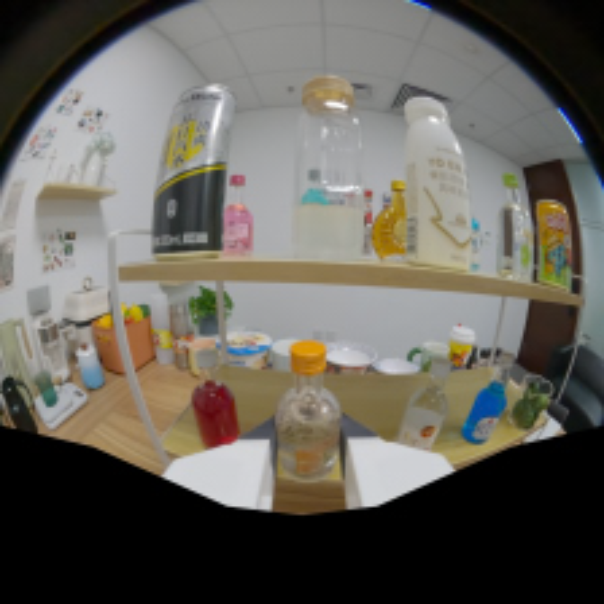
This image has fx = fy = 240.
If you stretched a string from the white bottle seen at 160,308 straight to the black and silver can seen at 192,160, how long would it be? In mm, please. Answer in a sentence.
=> The black and silver can seen at 192,160 lies at a distance from the white bottle seen at 160,308 of about 599 millimeters.
